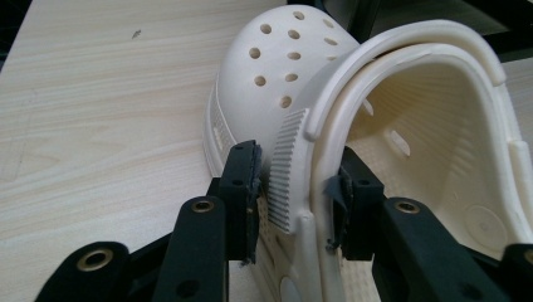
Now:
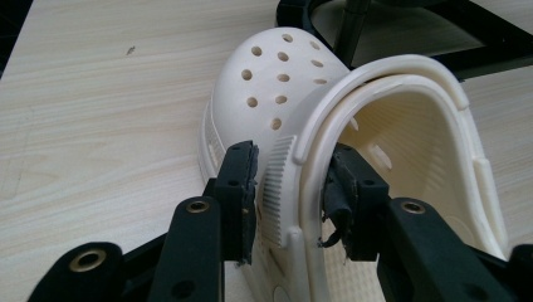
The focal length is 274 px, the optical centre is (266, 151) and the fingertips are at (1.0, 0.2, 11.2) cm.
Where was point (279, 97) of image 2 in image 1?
[289, 75]
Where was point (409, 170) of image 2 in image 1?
[430, 156]
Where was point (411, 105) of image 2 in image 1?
[436, 81]
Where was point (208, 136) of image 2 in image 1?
[213, 119]
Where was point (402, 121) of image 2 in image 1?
[426, 101]
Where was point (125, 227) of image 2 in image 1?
[126, 212]
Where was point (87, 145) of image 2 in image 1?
[89, 128]
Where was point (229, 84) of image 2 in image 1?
[236, 63]
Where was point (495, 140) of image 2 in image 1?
[527, 128]
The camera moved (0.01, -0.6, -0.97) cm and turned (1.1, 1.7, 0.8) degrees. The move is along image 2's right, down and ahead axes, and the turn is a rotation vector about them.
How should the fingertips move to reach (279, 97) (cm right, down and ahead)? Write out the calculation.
Match in image 1: (289, 75)
Lens distortion: small
With the camera's turn undone = (289, 75) rotated by (-1.1, -1.7, -0.8) degrees = (280, 81)
Parallax in y = 81 − 97 = -16 px
Pixels from centre = 81 − 151 = -70 px
Depth = (focal length × move down − pixels from centre × move ahead) ÷ parallax = (274 × (-0.6) − (-70) × (-0.97)) ÷ (-16) = (-164.4 − 67.9) ÷ (-16) = -232.3 ÷ (-16) = 14.5 cm
Right of the camera = (x − centre x) × depth ÷ focal length = (279 − 266) × 14.5 ÷ 274 = 0.7 cm
Down from the camera = (y − centre y) × depth ÷ focal length = (97 − 151) × 14.5 ÷ 274 = -2.9 cm
From the fingertips = (right, down, depth) − fingertips = (0.7, -2.9, 14.5) − (1.0, 0.2, 11.2) = (-0.3, -3.1, 3.3) cm
Between the fingers? no
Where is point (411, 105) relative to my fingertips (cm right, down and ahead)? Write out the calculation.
Match in image 1: (436, 81)
Lens distortion: small
With the camera's turn undone = (436, 81) rotated by (-1.1, -1.7, -0.8) degrees = (423, 85)
Parallax in y = 85 − 105 = -20 px
Pixels from centre = 85 − 151 = -66 px
Depth = (focal length × move down − pixels from centre × move ahead) ÷ parallax = (274 × (-0.6) − (-66) × (-0.97)) ÷ (-20) = (-164.4 − 64.02) ÷ (-20) = -228.42 ÷ (-20) = 11.4 cm
Right of the camera = (x − centre x) × depth ÷ focal length = (411 − 266) × 11.4 ÷ 274 = 6.0 cm
Down from the camera = (y − centre y) × depth ÷ focal length = (105 − 151) × 11.4 ÷ 274 = -1.9 cm
From the fingertips = (right, down, depth) − fingertips = (6.0, -1.9, 11.4) − (1.0, 0.2, 11.2) = (5.0, -2.1, 0.2) cm
Between the fingers? no
